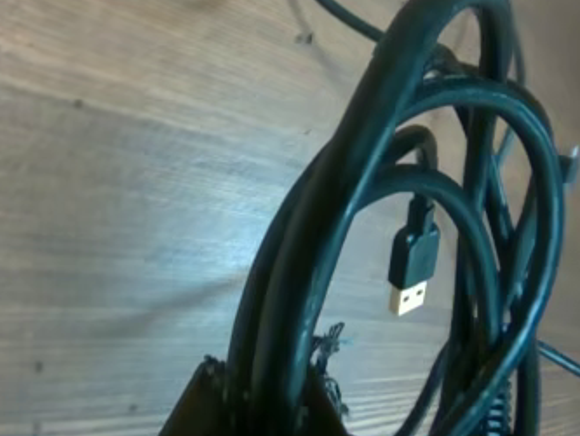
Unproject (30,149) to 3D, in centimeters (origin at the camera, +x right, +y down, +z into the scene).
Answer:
(-9.5, -2.5, 19.9)

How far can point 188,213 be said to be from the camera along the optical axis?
0.818 ft

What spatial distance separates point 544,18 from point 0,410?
1.505 feet

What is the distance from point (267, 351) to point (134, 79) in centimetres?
17.2

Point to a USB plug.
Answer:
[411, 276]

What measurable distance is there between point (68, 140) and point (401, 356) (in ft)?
0.833

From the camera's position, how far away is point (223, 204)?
262 mm

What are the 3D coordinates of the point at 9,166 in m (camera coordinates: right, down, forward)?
(-0.100, -0.018, 0.195)

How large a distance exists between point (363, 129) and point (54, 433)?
19.7cm

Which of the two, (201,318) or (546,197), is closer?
(546,197)

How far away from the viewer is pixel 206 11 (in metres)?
0.242

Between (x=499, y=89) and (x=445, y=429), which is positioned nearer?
(x=499, y=89)

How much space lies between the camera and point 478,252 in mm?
132

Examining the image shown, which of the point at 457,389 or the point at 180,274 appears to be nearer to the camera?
the point at 457,389

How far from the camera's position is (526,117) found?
4.69 inches

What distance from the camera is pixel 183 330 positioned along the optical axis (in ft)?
0.836

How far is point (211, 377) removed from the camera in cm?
8.6

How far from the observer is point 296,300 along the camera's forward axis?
81mm
